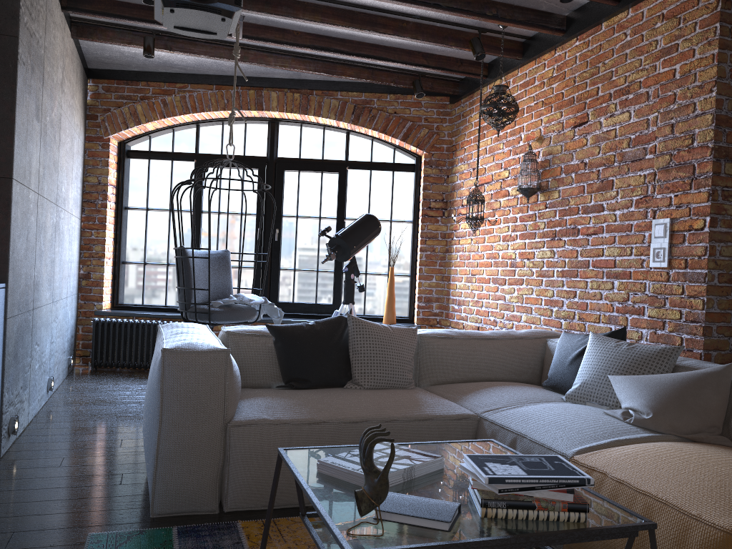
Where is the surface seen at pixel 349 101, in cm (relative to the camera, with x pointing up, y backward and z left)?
(164, -586, 15)

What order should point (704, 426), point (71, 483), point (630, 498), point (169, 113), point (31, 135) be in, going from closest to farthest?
point (630, 498) → point (704, 426) → point (71, 483) → point (31, 135) → point (169, 113)

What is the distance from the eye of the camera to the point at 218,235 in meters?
6.12

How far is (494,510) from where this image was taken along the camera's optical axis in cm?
148

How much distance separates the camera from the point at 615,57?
12.4 ft

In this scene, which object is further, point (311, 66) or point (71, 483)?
point (311, 66)

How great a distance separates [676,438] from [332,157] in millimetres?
42400

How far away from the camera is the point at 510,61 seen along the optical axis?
4.81 metres

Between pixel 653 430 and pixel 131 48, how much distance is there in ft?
15.7

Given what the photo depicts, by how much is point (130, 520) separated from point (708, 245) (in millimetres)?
2848

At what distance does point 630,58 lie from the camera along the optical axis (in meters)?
3.64

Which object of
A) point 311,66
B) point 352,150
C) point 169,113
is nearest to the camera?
point 311,66

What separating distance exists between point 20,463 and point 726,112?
12.4 ft

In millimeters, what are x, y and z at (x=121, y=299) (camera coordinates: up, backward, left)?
(-198, -6116, 2362)

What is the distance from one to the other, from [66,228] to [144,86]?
1.72 m

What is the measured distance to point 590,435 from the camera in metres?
2.37

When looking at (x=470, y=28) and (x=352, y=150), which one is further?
(x=352, y=150)

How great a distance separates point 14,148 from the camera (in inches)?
119

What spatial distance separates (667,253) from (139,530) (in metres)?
2.80

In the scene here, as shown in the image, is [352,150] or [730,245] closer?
[730,245]

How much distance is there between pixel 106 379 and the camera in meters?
5.25

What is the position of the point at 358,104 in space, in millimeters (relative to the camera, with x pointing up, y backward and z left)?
(1606, -5853, 69)

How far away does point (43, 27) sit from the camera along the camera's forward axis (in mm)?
3612
